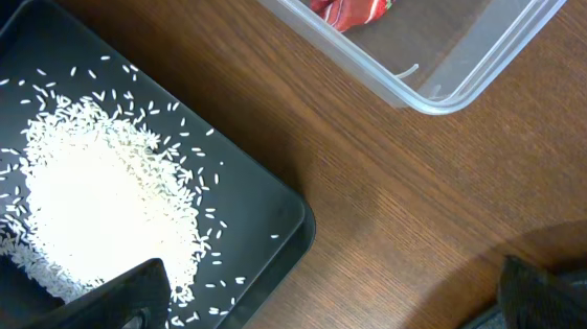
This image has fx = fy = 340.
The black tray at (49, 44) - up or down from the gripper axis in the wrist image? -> up
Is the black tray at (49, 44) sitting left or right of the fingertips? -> left
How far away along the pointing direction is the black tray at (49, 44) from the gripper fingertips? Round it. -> around 0.17 metres
